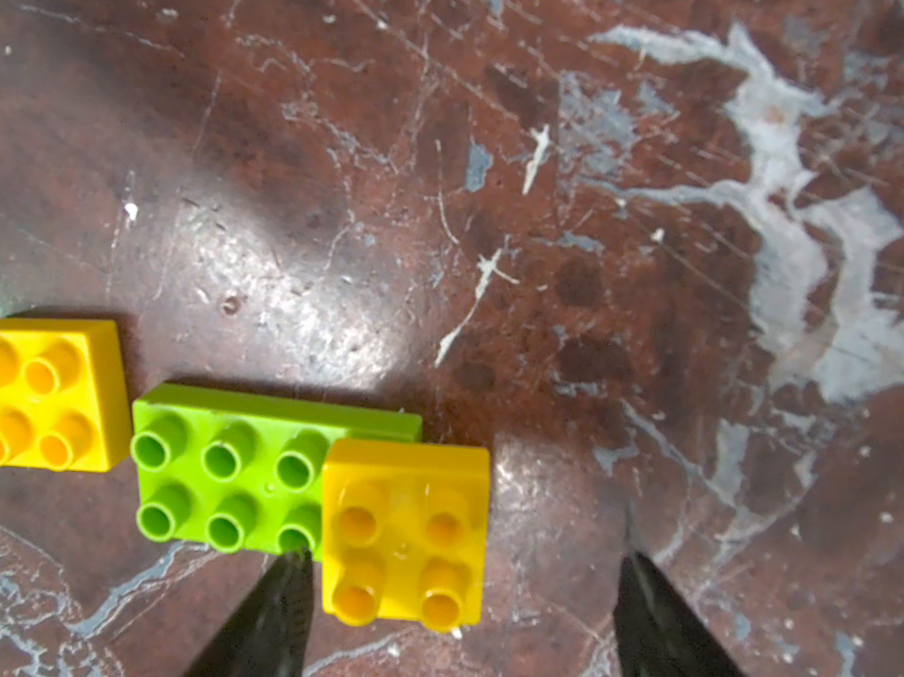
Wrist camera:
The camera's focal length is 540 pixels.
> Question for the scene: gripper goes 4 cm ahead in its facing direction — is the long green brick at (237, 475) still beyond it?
no
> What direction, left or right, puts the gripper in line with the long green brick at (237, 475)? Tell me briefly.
That's left.
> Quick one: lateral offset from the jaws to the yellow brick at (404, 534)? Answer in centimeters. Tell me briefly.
Approximately 1.1 cm left.
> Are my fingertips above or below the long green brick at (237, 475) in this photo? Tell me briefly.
The fingertips appear below the long green brick at (237, 475) in the photo.
